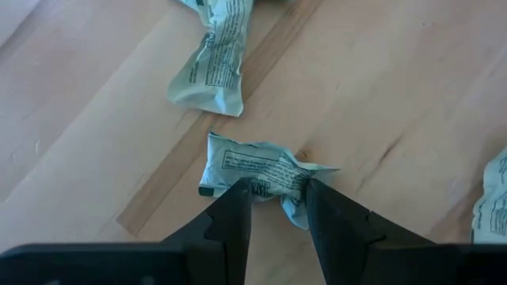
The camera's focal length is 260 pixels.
<question>Looking at the image, how far left or right of the fingertips is the green-white paper packet seen at (263, 161)? Roughly is fine.</question>
<answer>7 millimetres left</answer>
<question>how far away is the green-white paper packet seen at (263, 161) from the camera in this shot
(A) 104 millimetres
(B) 369 millimetres
(C) 697 millimetres
(D) 196 millimetres</question>
<answer>(A) 104 millimetres</answer>
